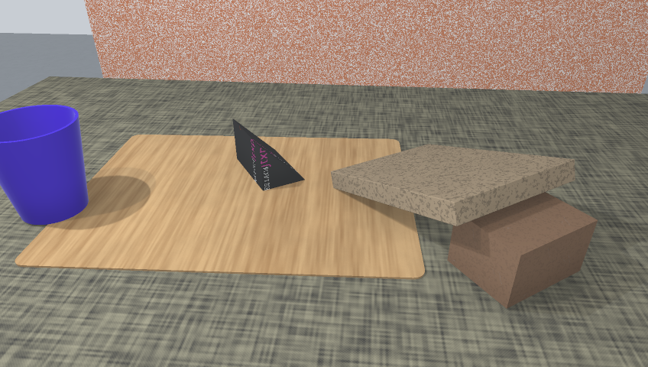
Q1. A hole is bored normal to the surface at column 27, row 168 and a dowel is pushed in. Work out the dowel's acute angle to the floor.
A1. Around 8°

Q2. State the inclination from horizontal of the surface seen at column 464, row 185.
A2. Around 19°

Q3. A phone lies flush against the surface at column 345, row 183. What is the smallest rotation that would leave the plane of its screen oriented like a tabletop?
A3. Around 90°

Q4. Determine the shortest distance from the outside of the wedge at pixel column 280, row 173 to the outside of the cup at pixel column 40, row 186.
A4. Around 0.162 metres

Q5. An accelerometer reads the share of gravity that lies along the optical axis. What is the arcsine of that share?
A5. Around 31°

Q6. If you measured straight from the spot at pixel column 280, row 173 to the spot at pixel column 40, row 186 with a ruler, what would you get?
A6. Around 0.231 metres

